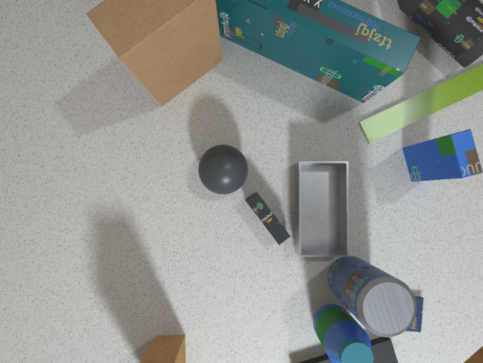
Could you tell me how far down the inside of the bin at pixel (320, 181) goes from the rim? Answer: 3.4cm
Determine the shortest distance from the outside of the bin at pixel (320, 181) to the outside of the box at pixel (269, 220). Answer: 0.9cm
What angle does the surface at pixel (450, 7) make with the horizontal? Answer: 21°
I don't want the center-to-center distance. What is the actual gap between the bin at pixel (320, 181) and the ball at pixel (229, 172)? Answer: 5.7cm
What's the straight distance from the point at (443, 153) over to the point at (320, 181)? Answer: 14.1cm
